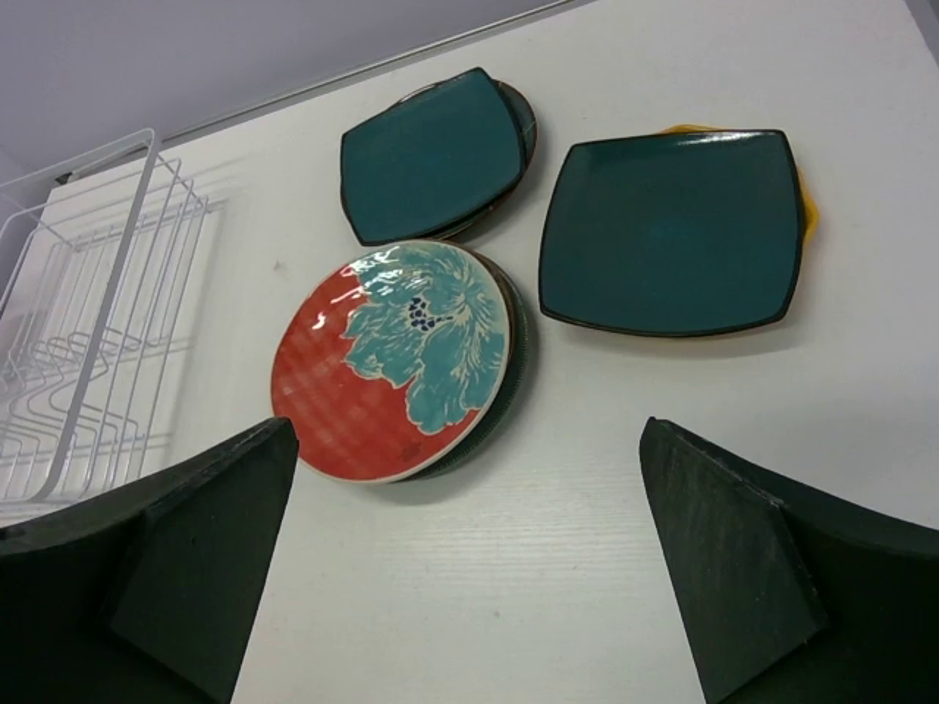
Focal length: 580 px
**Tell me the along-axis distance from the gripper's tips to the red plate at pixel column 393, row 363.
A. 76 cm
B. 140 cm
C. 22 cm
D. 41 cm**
C.

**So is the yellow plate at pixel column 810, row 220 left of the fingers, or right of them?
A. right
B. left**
A.

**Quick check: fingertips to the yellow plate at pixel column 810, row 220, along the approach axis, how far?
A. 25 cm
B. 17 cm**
A.

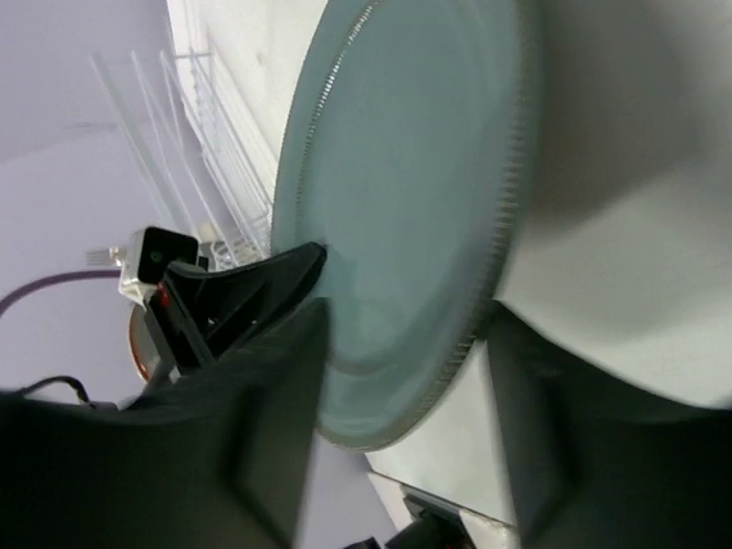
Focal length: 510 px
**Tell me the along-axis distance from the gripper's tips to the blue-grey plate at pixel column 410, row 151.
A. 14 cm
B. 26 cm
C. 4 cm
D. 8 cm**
D.

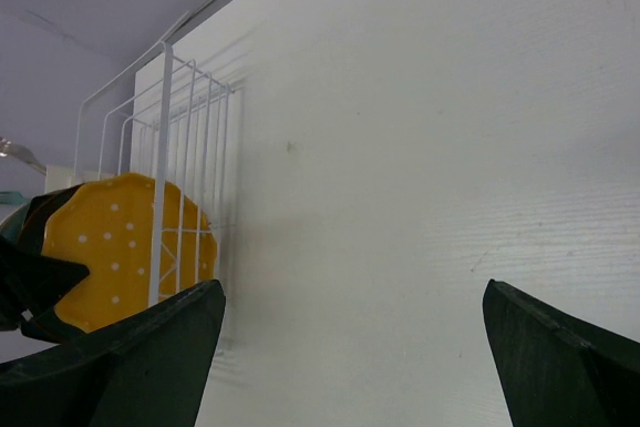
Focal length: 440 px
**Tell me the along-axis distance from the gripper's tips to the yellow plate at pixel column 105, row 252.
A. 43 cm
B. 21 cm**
B.

